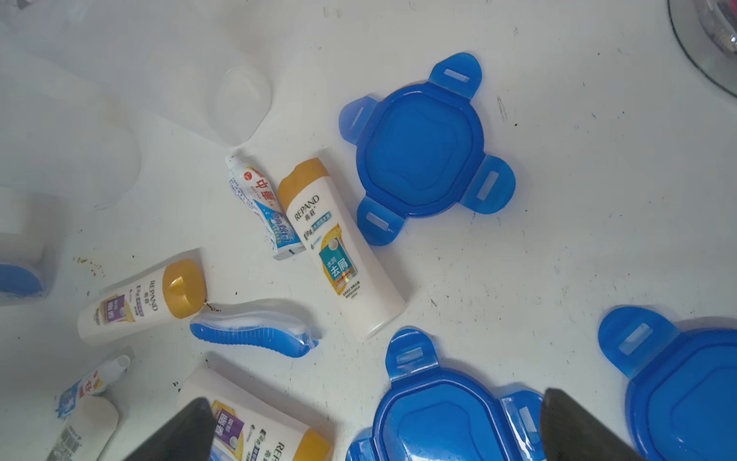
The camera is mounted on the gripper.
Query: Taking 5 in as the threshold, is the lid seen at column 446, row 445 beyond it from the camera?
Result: yes
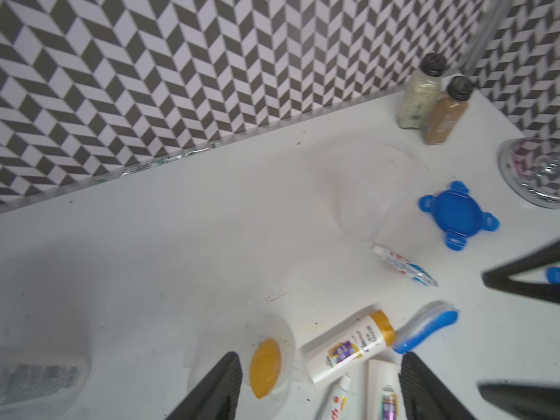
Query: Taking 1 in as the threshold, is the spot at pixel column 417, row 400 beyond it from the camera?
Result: yes
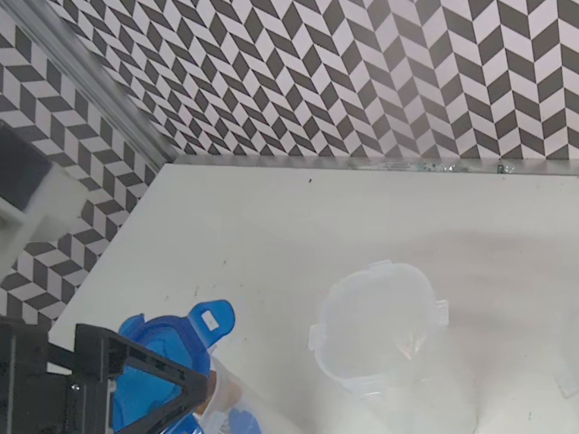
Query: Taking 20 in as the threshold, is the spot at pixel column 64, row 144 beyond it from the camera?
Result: yes
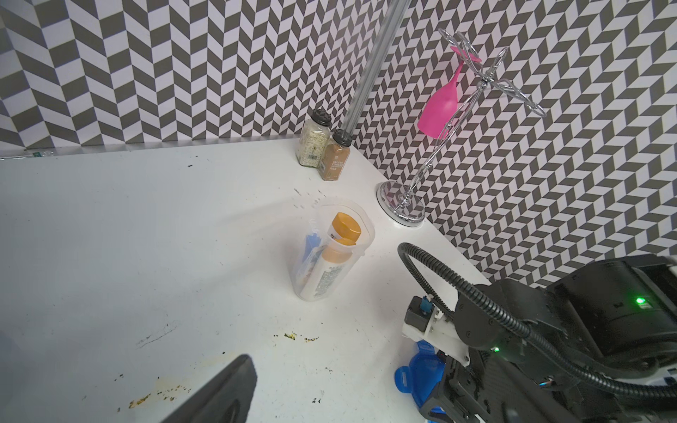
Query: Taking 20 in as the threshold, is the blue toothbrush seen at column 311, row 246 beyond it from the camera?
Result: no
